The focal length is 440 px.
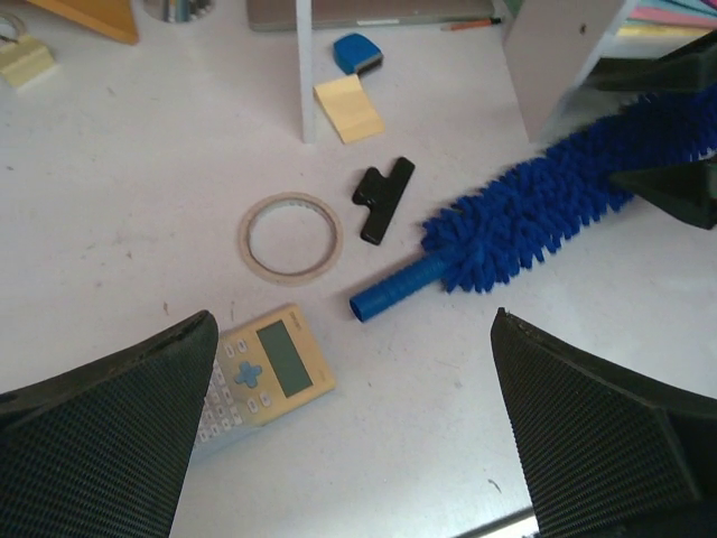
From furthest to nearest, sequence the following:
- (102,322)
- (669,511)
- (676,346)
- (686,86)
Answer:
(676,346)
(102,322)
(686,86)
(669,511)

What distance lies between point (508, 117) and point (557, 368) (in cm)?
44.9

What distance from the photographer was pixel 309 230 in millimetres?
412

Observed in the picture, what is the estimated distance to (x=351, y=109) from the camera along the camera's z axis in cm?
46.9

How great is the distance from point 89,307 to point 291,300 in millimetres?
170

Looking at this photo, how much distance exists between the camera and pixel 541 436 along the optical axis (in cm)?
11.0

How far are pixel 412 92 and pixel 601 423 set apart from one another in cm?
46.8

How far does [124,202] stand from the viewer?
410 millimetres

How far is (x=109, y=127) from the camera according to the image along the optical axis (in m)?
0.44

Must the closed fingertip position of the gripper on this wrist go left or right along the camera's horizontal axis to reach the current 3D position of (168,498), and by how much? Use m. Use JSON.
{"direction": "left", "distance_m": 0.046}

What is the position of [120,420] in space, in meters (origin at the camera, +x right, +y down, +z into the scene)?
(-0.048, 0.031, 0.088)

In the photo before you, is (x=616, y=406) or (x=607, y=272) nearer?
(x=616, y=406)

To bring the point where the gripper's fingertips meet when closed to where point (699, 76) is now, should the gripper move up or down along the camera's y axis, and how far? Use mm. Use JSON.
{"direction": "up", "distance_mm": 136}

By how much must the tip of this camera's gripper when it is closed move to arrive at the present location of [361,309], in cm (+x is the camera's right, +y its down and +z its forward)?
(0.4, 1.5, 20.4)

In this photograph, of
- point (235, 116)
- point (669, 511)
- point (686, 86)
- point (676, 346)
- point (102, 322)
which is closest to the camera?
point (669, 511)

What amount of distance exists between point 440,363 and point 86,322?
0.30m

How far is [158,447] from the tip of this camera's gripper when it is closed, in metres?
0.07

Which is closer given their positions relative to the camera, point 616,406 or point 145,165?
point 616,406

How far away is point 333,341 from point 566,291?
221mm

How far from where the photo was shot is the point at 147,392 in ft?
0.33

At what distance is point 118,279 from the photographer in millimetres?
379

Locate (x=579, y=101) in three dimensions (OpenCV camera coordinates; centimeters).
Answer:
(25.7, -19.4, 50.7)

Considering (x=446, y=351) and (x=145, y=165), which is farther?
(x=145, y=165)

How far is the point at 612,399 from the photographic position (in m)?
0.08

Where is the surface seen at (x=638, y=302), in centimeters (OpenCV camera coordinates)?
(26.2, 3.1, 40.9)

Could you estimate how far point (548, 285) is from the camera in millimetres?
409

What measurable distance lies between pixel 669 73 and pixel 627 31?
0.391ft
